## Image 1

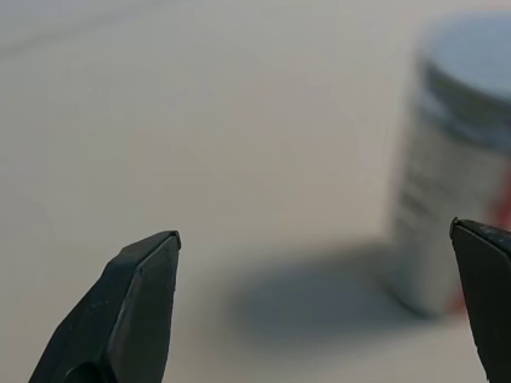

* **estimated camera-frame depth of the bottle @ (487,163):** 14.1 centimeters.
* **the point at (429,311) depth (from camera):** 20.7 centimeters.
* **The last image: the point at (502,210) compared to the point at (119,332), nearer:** The point at (119,332).
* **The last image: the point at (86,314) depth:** 8.7 centimeters.
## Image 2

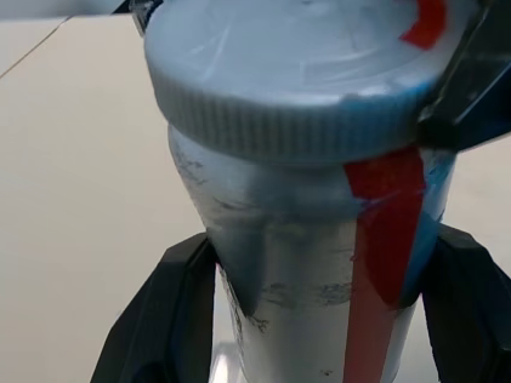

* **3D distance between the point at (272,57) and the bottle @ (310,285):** 4.7 centimeters.
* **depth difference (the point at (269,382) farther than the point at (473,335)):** 4.8 centimeters.
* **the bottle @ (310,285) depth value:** 9.8 centimeters.
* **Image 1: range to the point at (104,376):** 7.8 centimeters.
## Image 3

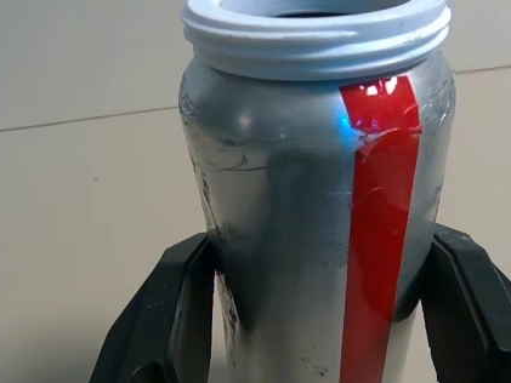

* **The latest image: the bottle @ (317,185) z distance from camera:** 8.0 centimeters.
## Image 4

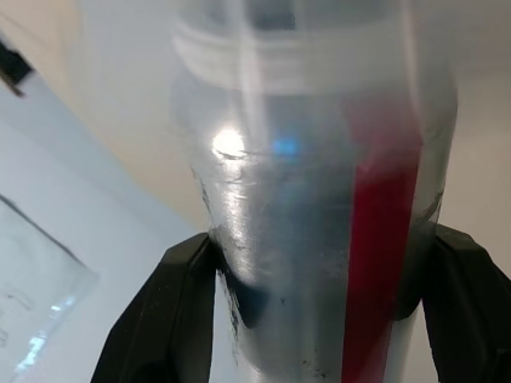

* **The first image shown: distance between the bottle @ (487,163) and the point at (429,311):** 9.2 centimeters.
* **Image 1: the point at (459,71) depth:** 13.4 centimeters.
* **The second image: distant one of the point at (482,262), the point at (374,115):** The point at (482,262).
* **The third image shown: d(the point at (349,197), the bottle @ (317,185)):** 0.6 centimeters.
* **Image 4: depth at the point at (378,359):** 10.4 centimeters.
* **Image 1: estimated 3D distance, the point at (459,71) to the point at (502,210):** 5.1 centimeters.
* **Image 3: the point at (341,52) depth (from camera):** 7.2 centimeters.
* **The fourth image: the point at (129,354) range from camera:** 7.9 centimeters.
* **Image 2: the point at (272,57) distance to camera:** 7.6 centimeters.
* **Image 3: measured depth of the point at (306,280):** 9.2 centimeters.
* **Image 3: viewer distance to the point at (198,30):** 7.9 centimeters.
